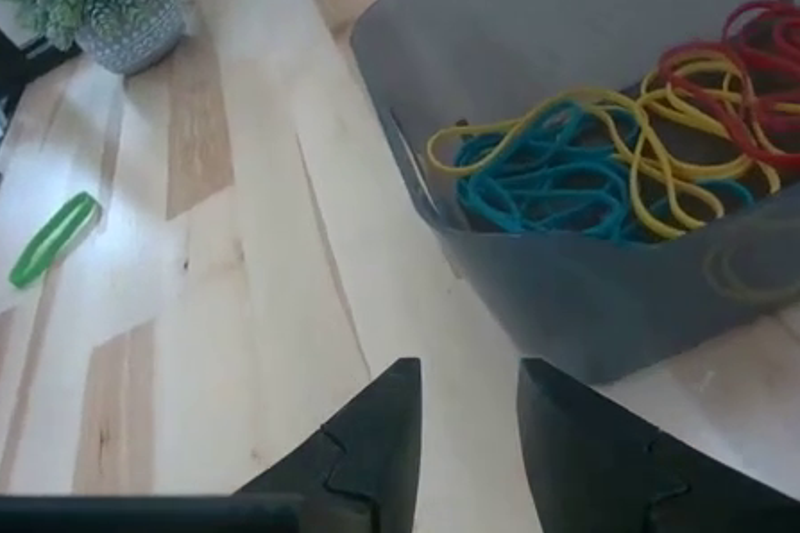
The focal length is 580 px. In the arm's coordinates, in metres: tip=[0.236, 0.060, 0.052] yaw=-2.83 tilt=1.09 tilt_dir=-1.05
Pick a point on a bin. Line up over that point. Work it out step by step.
Bin: at (593, 319)
Spot straight below the gripper: (548, 502)
Gap right in the picture ≈ 0.022 m
Gap up in the picture ≈ 0.031 m
Picture right, in the arm's axes = (cos(yaw), sin(yaw)) = (cos(-2.83), sin(-2.83)) = (-0.952, -0.307)
Picture up, in the arm's axes = (-sin(yaw), cos(yaw)) = (0.307, -0.952)
Move = gap right · picture right + gap up · picture up = 0.022 · (-0.952, -0.307) + 0.031 · (0.307, -0.952) = (-0.011, -0.036) m
Goal = tip + move = (0.236, 0.060) + (-0.011, -0.036) = (0.225, 0.024) m
Distance to move = √((-0.011)² + (-0.036)²) = 0.038 m
Already lined up (within 0.02 m)? 0.038 ≥ 0.02, so no
